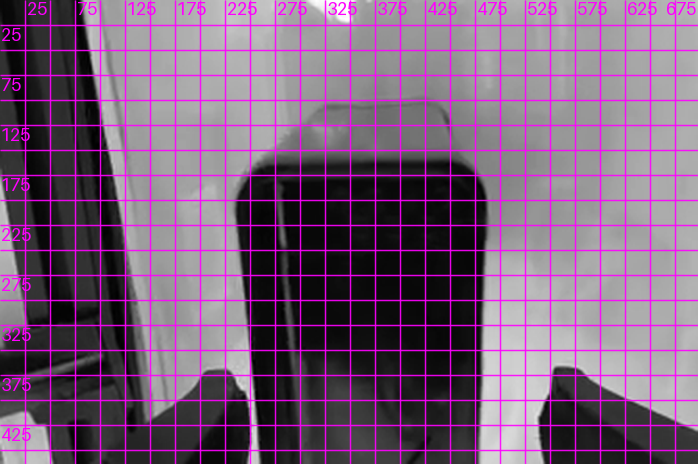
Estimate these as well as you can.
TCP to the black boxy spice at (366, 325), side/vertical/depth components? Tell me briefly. 0.5 centimetres left, 2.1 centimetres up and 1.5 centimetres back from the fingertips.
